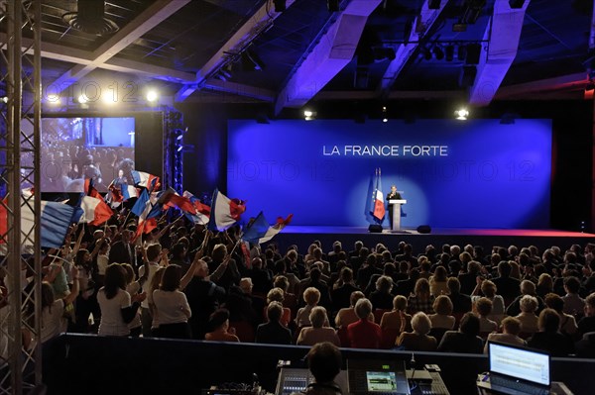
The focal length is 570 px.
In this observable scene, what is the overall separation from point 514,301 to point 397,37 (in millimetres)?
8209

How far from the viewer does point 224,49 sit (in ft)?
38.4

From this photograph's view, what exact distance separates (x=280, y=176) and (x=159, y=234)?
367 inches

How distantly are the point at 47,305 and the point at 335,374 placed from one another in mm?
2752

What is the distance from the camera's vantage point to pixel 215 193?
764 centimetres

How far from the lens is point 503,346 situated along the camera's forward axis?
357 cm

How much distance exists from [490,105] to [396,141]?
2906 millimetres

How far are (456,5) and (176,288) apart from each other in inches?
300

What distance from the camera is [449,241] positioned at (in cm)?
1378

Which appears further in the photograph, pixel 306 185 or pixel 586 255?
pixel 306 185

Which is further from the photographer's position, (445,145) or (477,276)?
(445,145)

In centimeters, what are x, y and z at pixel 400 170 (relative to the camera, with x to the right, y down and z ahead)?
(308, -80, 1700)

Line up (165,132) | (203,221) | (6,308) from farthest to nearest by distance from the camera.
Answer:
(165,132)
(203,221)
(6,308)

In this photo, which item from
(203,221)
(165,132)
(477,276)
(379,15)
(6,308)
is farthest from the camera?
(165,132)

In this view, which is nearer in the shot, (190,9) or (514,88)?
(190,9)

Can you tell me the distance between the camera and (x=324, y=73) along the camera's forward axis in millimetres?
12586

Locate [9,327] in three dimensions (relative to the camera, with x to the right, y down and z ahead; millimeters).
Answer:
(-2280, 1028, 4484)

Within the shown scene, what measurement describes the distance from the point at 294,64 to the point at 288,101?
1.63 meters

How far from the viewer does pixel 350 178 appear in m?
17.1

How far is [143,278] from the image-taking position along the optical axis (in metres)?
6.10

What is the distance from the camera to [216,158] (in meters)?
17.1

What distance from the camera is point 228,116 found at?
17266 mm

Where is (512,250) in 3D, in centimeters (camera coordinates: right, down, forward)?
(361, 90, 952)
